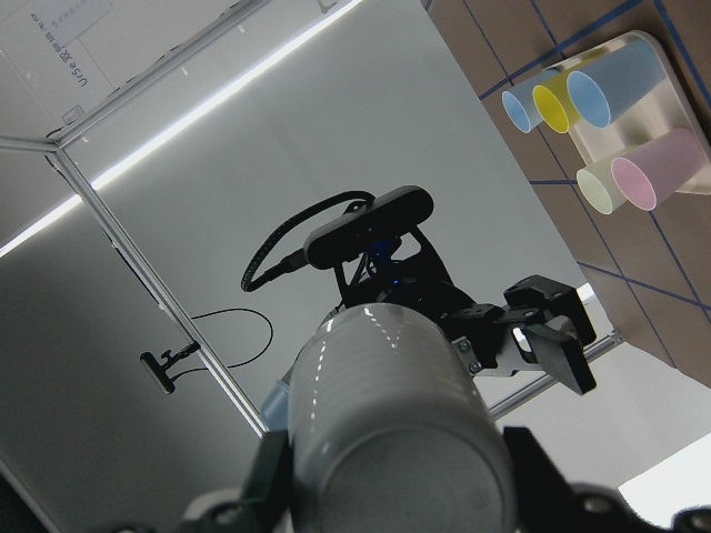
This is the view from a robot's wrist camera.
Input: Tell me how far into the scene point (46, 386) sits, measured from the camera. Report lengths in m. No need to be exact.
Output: 2.5 m.
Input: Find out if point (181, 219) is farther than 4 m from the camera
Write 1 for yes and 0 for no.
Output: 0
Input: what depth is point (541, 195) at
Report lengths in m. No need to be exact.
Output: 1.2 m.
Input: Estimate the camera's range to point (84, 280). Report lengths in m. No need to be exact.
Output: 2.4 m.
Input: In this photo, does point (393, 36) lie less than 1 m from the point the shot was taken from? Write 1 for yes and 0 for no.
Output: 0
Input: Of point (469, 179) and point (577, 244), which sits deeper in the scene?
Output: Point (469, 179).
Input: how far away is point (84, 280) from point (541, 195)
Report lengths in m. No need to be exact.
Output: 2.1 m.
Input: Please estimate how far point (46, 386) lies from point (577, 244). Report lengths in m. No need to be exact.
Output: 2.5 m.
